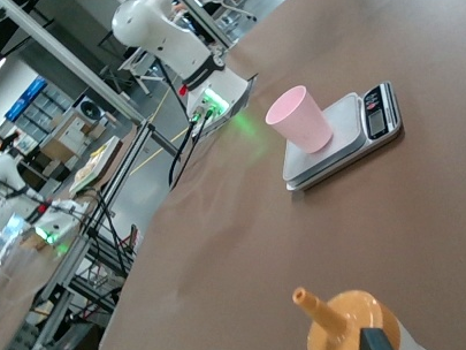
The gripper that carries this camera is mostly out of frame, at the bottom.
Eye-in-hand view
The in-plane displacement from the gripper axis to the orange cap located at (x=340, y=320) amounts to 0.06 metres to the right and 0.03 metres down.
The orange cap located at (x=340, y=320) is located 0.10 metres from the end effector's fingertips.
